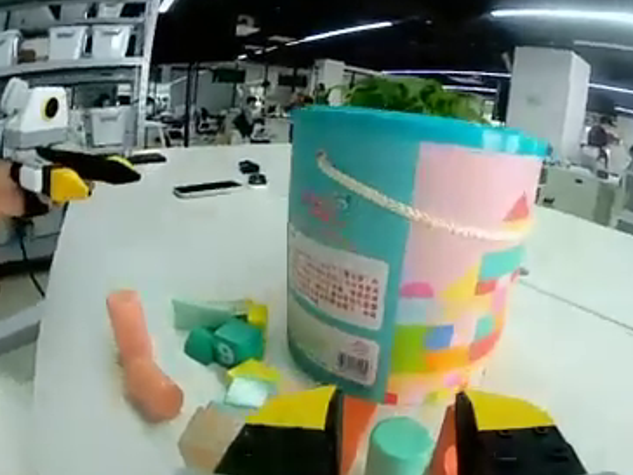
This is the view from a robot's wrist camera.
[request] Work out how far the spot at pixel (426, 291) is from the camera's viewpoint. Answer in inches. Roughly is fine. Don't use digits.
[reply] Eight inches
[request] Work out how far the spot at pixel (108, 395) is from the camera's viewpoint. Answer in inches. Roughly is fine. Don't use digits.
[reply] Nine inches
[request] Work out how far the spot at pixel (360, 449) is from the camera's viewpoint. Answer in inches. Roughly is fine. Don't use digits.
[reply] Eight inches
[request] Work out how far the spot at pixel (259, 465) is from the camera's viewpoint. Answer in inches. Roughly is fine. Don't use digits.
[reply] Three inches
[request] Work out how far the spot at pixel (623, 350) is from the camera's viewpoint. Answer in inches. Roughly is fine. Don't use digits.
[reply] Eleven inches
